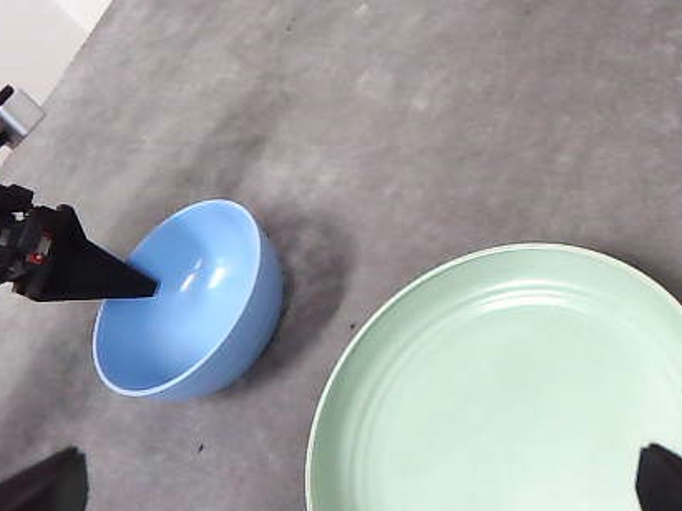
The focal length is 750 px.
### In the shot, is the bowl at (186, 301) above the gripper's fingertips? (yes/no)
yes

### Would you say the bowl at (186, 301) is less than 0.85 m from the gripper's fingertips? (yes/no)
yes

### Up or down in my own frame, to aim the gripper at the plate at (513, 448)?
down

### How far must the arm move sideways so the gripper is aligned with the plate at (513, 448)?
0.071 m to the right

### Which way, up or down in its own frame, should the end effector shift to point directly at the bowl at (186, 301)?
down

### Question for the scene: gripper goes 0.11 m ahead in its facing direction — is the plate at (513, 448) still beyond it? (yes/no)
yes

